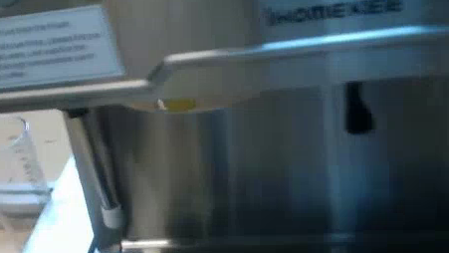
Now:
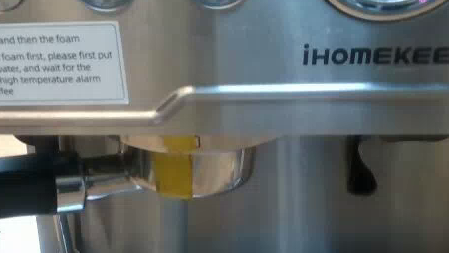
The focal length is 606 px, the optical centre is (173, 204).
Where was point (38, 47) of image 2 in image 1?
[38, 34]
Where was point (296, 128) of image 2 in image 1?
[271, 83]
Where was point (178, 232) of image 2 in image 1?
[208, 179]
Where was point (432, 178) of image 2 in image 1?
[447, 108]
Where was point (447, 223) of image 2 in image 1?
out of view
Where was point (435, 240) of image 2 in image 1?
out of view
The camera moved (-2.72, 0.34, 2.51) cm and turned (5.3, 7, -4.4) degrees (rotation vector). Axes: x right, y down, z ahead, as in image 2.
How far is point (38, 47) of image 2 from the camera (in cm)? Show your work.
Same point in image 1: (38, 34)
Lens distortion: small
Without the rotation = (38, 34) rotated by (-5.3, -7, 4.4) degrees = (-27, 76)
Disparity in x = -27 - 38 = -65 px
Pixels from centre = -27 - 173 = -200 px
Depth = (focal length · move right - pixels from centre · move ahead) / disparity = (606 · (-2.72) - (-200) · 2.51) / (-65) = (-1648.32 - (-502)) / (-65) = -1146.32 / (-65) = 17.6 cm
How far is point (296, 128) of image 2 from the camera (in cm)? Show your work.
Same point in image 1: (271, 83)
Lens distortion: small
Without the rotation = (271, 83) rotated by (-5.3, -7, 4.4) degrees = (202, 146)
Disparity in x = 202 - 296 = -94 px
Pixels from centre = 202 - 173 = 29 px
Depth = (focal length · move right - pixels from centre · move ahead) / disparity = (606 · (-2.72) - 29 · 2.51) / (-94) = (-1648.32 - 72.79) / (-94) = -1721.11 / (-94) = 18.3 cm
